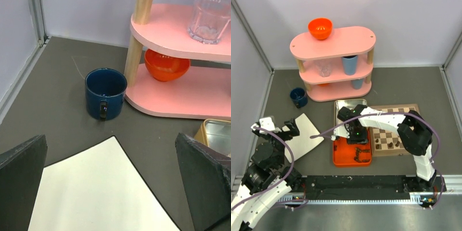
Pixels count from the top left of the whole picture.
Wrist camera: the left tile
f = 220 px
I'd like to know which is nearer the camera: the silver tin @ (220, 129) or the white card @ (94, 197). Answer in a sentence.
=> I'd say the white card.
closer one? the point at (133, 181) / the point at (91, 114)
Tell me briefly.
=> The point at (133, 181).
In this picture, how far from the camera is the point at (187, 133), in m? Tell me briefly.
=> Approximately 0.512 m.
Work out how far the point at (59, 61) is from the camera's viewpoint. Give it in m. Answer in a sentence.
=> It's roughly 0.631 m from the lens.
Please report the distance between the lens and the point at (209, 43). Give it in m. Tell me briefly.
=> About 0.401 m.
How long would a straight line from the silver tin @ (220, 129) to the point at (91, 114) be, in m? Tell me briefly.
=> Just about 0.288 m.
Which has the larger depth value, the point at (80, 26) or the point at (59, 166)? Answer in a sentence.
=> The point at (80, 26), it's more distant.
